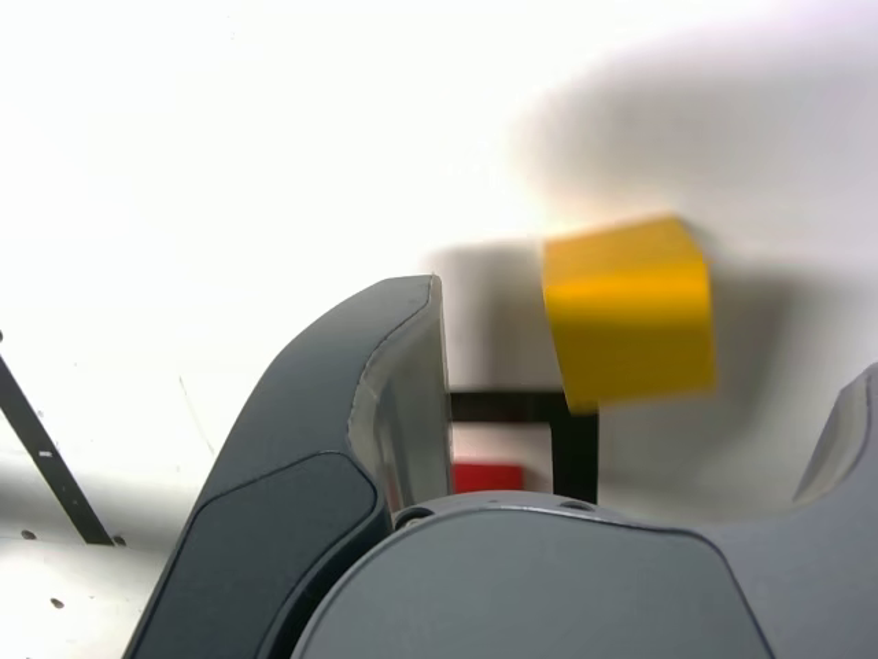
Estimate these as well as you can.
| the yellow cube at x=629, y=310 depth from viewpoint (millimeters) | 138 |
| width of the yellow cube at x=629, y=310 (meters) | 0.040 |
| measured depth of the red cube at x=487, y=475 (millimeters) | 228 |
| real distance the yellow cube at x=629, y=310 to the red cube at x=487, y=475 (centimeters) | 11.5 |
